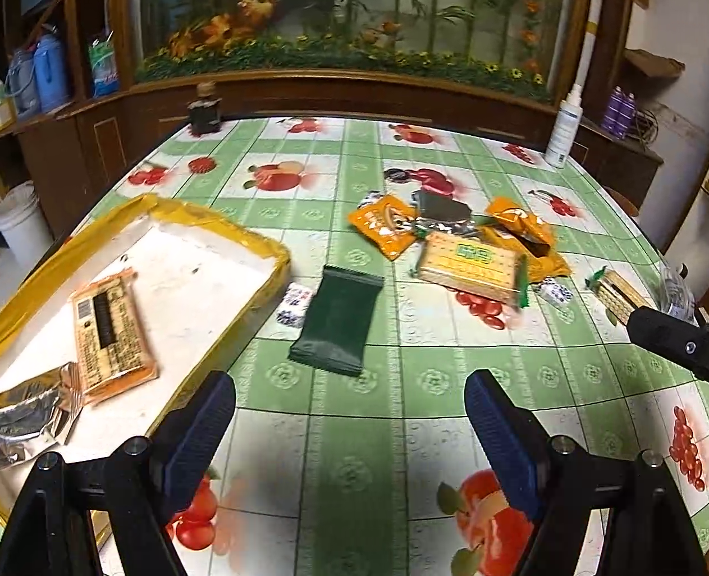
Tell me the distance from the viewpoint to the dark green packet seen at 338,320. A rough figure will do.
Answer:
Approximately 0.26 metres.
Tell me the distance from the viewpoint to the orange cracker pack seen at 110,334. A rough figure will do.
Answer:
Approximately 0.21 metres.
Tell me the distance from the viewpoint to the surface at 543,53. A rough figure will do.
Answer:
Approximately 1.03 metres.
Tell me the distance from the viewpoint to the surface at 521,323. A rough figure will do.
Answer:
Approximately 0.28 metres.
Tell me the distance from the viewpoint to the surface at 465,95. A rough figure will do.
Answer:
Approximately 1.13 metres.
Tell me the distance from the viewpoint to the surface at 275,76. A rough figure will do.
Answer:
Approximately 1.04 metres.
